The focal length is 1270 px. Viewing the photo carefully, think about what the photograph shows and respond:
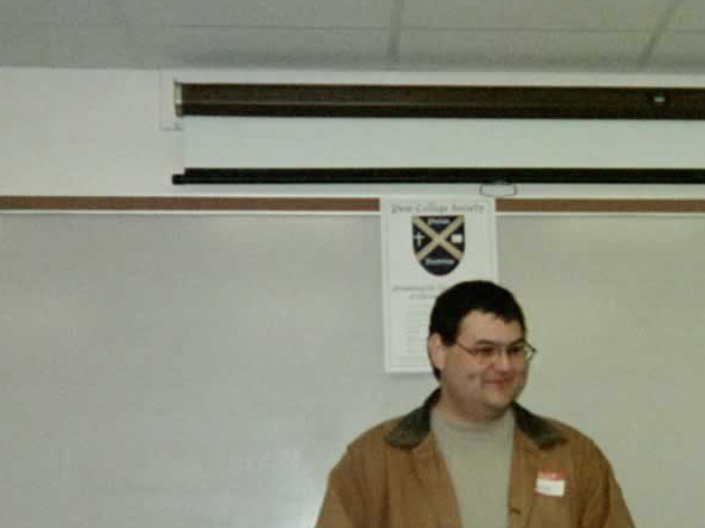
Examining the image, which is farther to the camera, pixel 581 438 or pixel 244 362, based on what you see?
pixel 244 362

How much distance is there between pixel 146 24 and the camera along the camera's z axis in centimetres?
338

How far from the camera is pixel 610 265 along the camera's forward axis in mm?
3488

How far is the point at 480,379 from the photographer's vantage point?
2.64 meters

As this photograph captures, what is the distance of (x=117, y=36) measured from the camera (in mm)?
3458

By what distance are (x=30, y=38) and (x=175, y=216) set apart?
0.59m

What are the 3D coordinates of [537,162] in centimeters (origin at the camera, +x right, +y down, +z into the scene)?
(52, -29, 356)

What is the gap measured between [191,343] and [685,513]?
4.66ft

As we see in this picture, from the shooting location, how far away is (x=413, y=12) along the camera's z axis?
326 cm

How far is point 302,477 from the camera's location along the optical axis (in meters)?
3.41

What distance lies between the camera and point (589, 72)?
364 centimetres

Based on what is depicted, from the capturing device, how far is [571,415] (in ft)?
11.2

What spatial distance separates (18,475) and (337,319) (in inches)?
36.2

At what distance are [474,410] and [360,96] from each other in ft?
3.96

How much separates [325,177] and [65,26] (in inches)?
30.3

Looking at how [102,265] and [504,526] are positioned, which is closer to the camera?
[504,526]

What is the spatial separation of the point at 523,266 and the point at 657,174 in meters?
0.47

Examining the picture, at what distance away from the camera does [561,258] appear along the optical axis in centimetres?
349

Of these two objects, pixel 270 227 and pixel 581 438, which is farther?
pixel 270 227

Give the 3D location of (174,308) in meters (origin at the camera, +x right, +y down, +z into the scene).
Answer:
(-0.47, 0.12, 3.51)

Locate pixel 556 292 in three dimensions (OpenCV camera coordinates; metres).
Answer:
(0.57, 0.08, 3.47)
